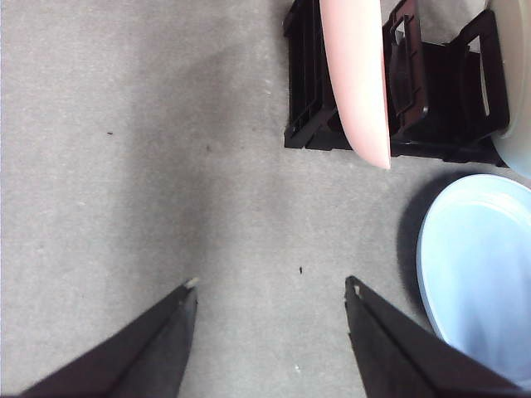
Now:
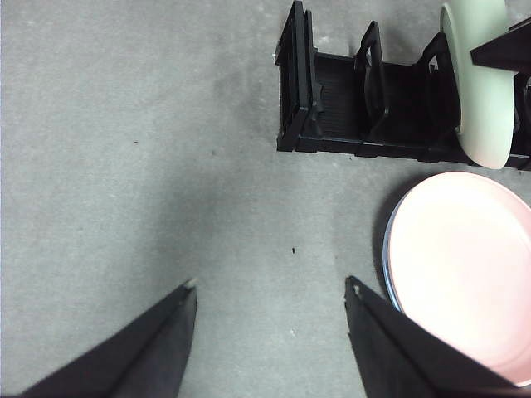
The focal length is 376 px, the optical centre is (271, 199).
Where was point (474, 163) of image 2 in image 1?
[504, 165]
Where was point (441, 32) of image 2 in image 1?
[489, 10]
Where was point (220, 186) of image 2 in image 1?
[216, 192]
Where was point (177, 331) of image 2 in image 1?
on the gripper
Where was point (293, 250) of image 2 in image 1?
[300, 270]
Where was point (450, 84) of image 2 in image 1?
[499, 78]
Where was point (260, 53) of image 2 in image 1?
[267, 20]
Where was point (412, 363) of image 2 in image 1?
on the gripper
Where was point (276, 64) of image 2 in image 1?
[286, 35]
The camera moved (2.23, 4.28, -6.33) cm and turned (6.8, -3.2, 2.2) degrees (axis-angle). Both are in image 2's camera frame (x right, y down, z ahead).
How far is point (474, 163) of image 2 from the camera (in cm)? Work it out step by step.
In image 1: (504, 165)
Lens distortion: small
Without the rotation = (504, 165) rotated by (-6.8, 3.2, -2.2) degrees = (532, 200)
Disparity in x = 532 - 474 = 58 px
Pixels from centre = 532 - 271 = 261 px
Depth = (focal length * move right - pixels from centre * move ahead) / disparity = (376 * 2.23 - 261 * (-6.33)) / 58 = (838.48 - (-1652.13)) / 58 = 2490.61 / 58 = 42.9 cm
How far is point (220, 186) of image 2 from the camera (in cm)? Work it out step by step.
In image 1: (216, 192)
Lens distortion: small
Without the rotation = (216, 192) rotated by (-6.8, 3.2, -2.2) degrees = (238, 238)
Disparity in y = 238 - 186 = 52 px
Pixels from centre = 238 - 199 = 39 px
Depth = (focal length * move down - pixels from centre * move ahead) / disparity = (376 * 4.28 - 39 * (-6.33)) / 52 = (1609.28 - (-246.87)) / 52 = 1856.15 / 52 = 35.7 cm
